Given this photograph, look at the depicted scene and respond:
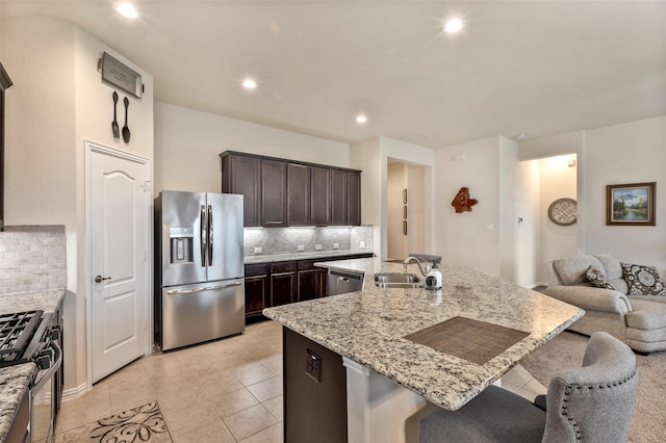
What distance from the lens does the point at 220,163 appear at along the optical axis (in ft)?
14.9

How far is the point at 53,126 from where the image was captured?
8.09ft

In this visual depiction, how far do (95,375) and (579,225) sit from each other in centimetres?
713

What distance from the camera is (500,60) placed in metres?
3.05

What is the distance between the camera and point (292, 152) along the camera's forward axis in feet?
17.6

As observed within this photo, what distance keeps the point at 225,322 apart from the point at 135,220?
5.08 feet

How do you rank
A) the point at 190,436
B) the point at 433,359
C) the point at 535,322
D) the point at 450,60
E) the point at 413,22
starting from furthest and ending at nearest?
the point at 450,60, the point at 413,22, the point at 190,436, the point at 535,322, the point at 433,359

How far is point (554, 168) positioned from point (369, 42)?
5.97 metres

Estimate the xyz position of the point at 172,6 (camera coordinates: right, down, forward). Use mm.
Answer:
(-1204, -1609, 2301)

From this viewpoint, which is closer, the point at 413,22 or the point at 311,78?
the point at 413,22

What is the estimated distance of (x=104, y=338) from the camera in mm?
2773

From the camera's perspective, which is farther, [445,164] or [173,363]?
[445,164]

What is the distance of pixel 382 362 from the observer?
107cm

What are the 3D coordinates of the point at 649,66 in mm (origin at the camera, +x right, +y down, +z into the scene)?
(3288, -1614, 3188)

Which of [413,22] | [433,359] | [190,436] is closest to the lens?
[433,359]

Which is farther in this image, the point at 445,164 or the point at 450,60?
the point at 445,164

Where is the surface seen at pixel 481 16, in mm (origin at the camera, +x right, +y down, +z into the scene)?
(1160, -1607, 2402)

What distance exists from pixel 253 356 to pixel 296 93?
3.08 meters

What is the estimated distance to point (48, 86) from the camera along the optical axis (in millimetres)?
2457

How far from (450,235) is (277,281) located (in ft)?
12.7

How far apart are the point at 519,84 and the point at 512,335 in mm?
3383

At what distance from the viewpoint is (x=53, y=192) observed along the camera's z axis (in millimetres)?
2465

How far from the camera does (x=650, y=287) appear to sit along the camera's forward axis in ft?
12.7
